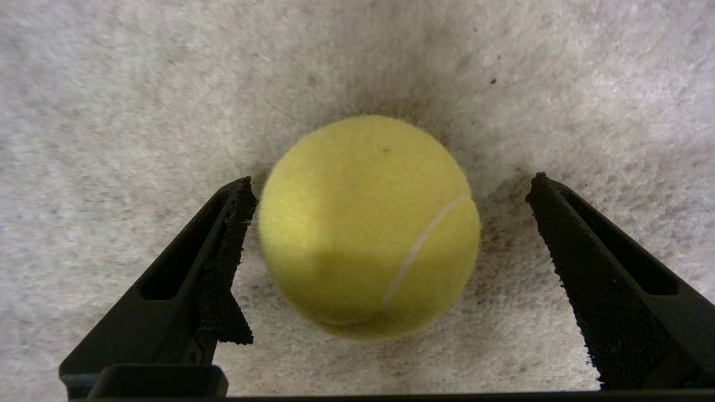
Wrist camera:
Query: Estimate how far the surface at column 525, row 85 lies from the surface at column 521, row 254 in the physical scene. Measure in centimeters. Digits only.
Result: 6.6
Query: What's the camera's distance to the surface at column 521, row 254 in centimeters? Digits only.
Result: 14.7
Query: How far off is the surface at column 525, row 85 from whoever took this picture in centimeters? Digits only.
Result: 12.3
